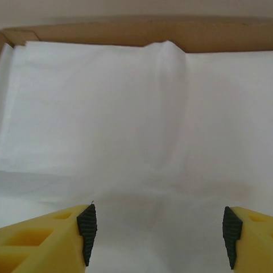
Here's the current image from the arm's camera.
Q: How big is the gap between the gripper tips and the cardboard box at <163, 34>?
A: 11.4 cm
